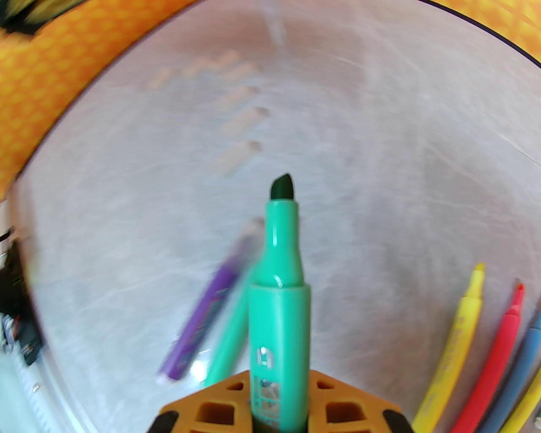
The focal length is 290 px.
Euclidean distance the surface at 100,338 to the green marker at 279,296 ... 0.23 m.
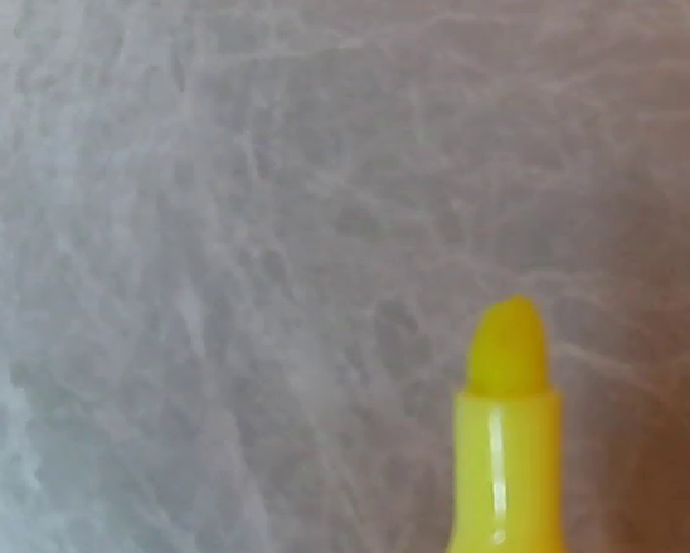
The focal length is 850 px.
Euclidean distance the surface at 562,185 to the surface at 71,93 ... 0.07 m.
